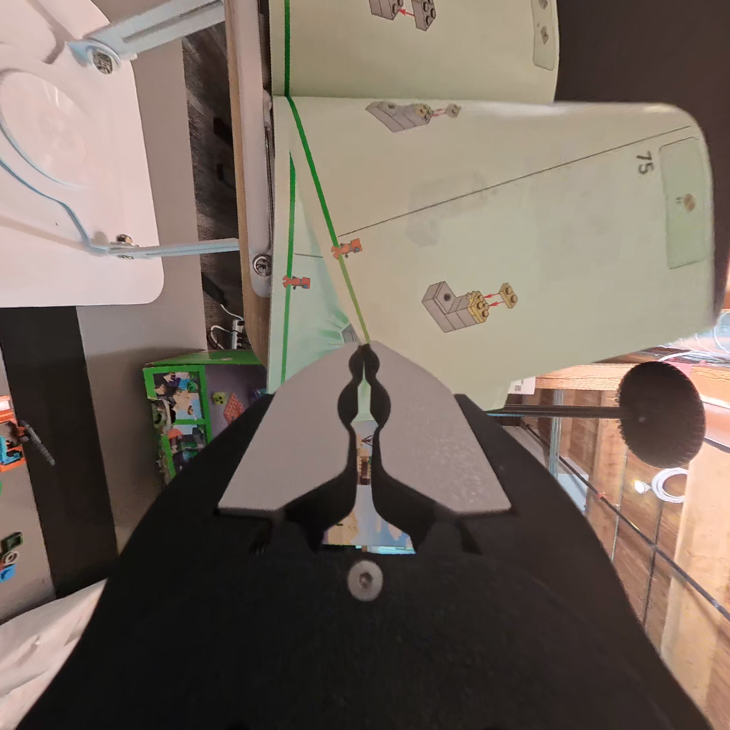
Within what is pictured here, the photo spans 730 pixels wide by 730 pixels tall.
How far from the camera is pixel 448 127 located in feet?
0.495

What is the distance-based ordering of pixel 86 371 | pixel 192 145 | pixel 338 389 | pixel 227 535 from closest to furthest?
pixel 227 535
pixel 338 389
pixel 86 371
pixel 192 145

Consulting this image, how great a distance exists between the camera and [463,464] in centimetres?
7.3

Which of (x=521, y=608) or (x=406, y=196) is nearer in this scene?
(x=521, y=608)

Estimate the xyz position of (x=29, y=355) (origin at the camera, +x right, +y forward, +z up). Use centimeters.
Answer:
(-22.2, 20.3, 0.6)

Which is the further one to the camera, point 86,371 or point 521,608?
point 86,371

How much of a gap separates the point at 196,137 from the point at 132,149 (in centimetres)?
147.5

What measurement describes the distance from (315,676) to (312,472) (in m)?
0.035

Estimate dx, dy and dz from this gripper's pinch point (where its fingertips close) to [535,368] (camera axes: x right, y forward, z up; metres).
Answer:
(0.098, 0.033, -0.010)

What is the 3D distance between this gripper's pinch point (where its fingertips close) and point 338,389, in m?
0.050

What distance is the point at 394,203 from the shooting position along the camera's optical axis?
0.151m

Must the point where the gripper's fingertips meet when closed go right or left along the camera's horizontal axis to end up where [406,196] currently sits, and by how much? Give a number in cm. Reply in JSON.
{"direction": "right", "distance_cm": 2.0}

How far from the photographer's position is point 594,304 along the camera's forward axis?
0.578ft

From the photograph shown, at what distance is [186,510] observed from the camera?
6.4cm

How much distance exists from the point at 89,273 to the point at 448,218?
267mm

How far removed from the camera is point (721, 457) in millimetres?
2284

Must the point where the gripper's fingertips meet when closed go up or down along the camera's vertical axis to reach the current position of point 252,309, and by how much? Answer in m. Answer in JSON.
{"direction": "up", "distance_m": 0.025}

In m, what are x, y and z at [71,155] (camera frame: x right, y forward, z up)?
(-0.207, 0.215, 0.147)

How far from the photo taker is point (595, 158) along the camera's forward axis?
0.515 feet

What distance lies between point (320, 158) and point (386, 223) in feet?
0.136

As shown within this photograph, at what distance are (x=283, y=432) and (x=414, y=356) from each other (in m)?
0.097

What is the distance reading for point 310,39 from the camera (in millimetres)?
145

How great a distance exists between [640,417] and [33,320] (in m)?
1.687

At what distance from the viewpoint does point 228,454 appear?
76mm

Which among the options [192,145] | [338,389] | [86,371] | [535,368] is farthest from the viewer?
[192,145]

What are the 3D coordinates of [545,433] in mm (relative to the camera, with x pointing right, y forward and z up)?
(2840, 4821, -1074)

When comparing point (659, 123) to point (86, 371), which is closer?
point (659, 123)
